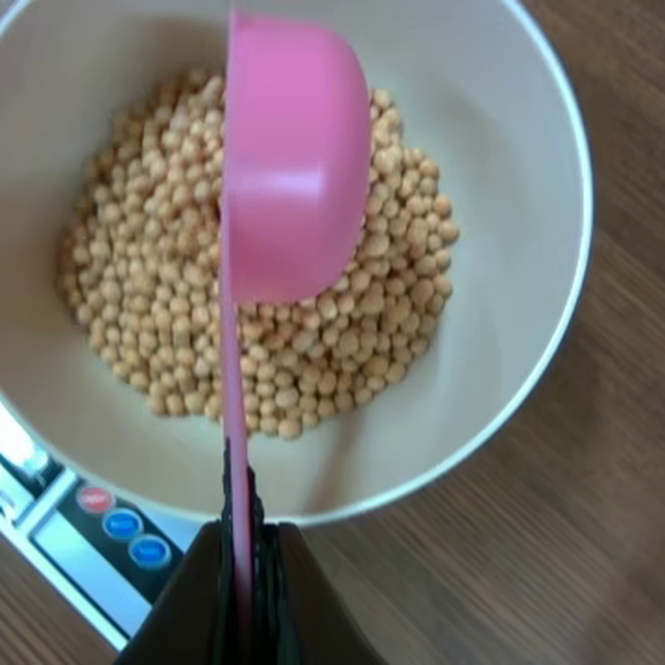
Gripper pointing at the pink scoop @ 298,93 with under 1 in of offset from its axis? Nope
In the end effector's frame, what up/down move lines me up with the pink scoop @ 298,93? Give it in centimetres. Up: 6.6 cm
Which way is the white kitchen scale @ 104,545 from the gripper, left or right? Left
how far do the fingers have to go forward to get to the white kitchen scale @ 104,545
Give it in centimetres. About 10.1 cm
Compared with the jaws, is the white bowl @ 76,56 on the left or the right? Left
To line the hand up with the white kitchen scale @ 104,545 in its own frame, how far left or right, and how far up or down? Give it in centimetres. Left: 5.7 cm; down: 9.8 cm
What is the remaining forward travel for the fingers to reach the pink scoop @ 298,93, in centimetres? About 4.0 cm
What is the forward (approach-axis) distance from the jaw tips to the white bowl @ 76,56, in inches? About 5.1 in
